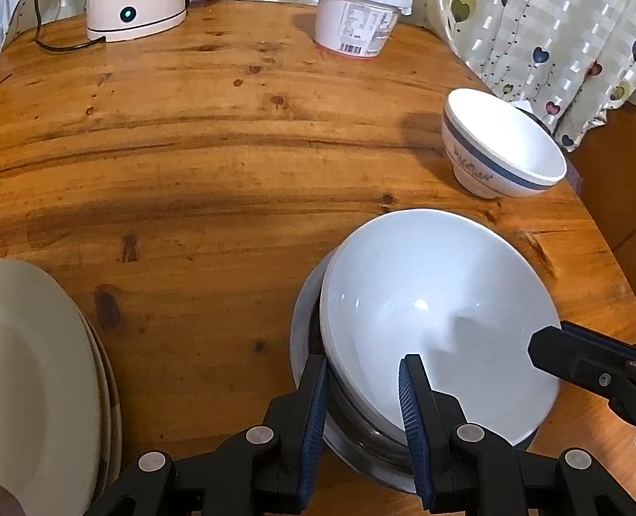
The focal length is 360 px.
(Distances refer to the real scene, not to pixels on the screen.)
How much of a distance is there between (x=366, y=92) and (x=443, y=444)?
34.5 cm

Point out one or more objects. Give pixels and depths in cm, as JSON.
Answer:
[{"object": "steel bowl", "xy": [362, 452], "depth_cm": 11.3}, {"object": "white bowl", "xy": [438, 315], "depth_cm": 16.7}]

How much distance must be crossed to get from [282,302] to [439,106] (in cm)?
29.9

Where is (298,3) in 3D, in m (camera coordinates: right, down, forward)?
(-0.048, -0.438, 0.504)

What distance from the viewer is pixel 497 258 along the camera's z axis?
0.537 ft

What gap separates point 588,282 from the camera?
25.0cm

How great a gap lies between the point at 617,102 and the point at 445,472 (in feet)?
3.400

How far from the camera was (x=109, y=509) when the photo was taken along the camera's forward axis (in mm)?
51

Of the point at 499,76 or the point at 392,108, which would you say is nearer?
the point at 392,108

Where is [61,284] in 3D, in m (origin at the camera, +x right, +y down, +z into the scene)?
(-0.148, 0.013, 0.166)

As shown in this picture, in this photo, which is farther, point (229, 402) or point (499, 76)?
point (499, 76)

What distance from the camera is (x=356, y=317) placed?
14.2cm

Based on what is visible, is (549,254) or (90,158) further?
(549,254)

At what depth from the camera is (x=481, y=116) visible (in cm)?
27.2

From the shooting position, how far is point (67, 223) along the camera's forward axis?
18.9cm

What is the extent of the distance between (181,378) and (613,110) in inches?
44.30

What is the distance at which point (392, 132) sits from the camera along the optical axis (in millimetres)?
303

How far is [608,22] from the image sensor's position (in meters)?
0.491
